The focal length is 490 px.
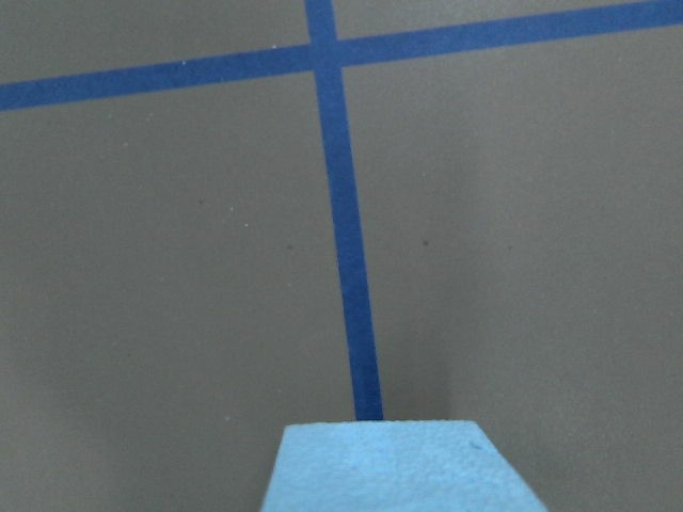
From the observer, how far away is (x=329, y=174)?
0.583 ft

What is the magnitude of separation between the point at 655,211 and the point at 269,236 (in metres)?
0.14

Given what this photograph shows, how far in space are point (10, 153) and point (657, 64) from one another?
23.7 centimetres

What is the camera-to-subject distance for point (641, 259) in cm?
17.5

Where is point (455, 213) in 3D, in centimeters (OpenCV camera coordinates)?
(4.1, -1.5, 17.7)

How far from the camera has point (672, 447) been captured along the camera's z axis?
17.5 centimetres

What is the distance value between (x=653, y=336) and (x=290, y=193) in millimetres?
140

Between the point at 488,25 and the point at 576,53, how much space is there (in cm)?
3.3

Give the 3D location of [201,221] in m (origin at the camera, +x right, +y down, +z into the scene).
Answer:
(-0.051, -0.012, 0.179)

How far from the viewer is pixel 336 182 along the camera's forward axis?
0.18 metres

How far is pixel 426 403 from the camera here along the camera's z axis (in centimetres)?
17.7

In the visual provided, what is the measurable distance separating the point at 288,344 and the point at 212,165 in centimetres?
7.0

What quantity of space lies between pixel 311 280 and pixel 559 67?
0.12 m

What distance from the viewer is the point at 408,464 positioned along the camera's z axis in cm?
11.8

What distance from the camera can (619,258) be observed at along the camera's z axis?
17.6 centimetres

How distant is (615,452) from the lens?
0.18m

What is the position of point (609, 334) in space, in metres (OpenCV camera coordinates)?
(0.096, 0.029, 0.176)

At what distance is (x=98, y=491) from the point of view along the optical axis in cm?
18.0
